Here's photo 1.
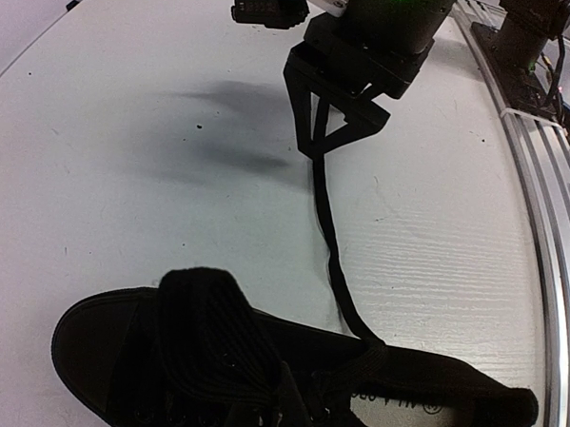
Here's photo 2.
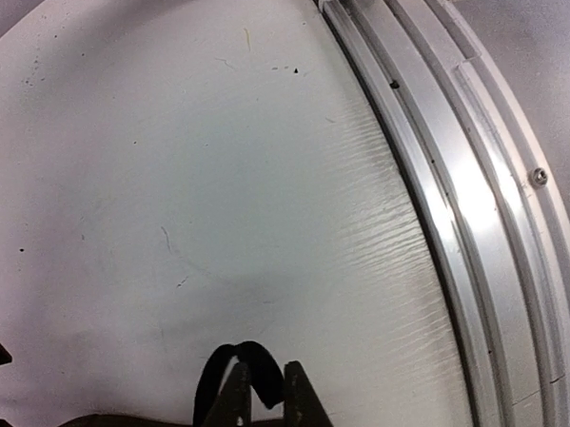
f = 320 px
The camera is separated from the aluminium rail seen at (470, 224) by 0.157 m.
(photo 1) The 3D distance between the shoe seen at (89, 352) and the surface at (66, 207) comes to 0.147 m.
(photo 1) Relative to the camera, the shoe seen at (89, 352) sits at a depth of 0.133 m.
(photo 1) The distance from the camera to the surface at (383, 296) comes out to 0.200 m.
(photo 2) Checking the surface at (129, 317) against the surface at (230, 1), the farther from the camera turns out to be the surface at (230, 1).
